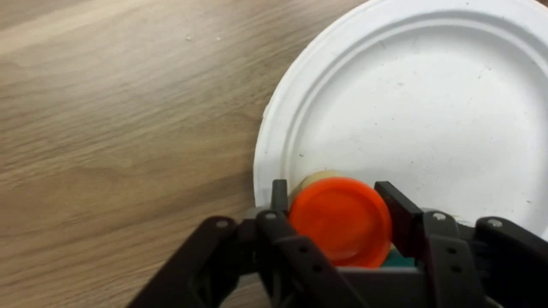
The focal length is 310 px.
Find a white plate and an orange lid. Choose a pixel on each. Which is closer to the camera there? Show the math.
White plate: pixel (408, 105), depth ≈ 19.7 cm
Orange lid: pixel (339, 214), depth ≈ 15.7 cm
Comparison: 15.7 < 19.7
Closer: orange lid
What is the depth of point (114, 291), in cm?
20.8
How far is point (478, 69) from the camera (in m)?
0.195
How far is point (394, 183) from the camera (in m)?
0.206
